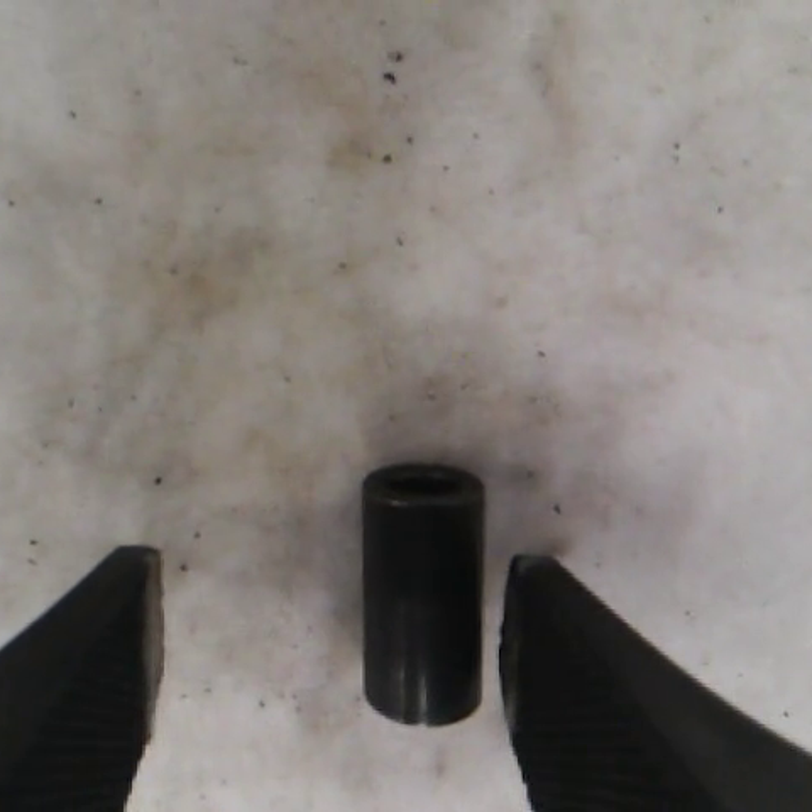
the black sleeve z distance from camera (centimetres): 12
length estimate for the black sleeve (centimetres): 4
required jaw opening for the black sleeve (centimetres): 2
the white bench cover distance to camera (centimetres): 12
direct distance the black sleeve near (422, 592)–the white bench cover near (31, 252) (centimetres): 8
